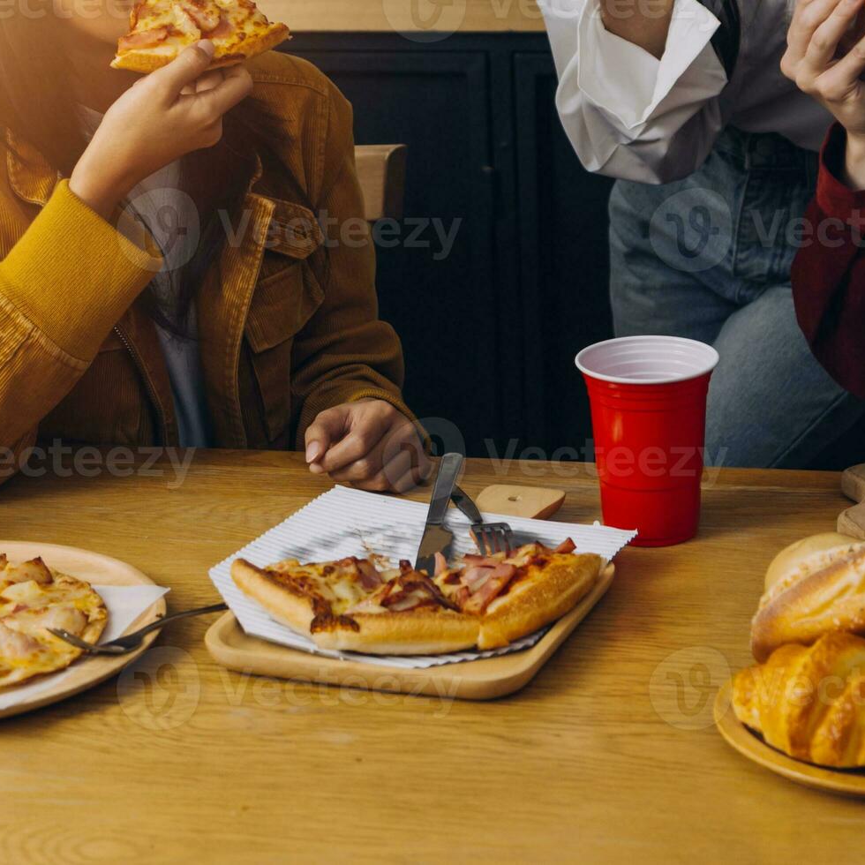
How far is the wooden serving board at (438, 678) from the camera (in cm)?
101.0
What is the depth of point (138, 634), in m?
1.038
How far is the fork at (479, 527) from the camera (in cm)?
122.3
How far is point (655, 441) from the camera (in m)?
1.244
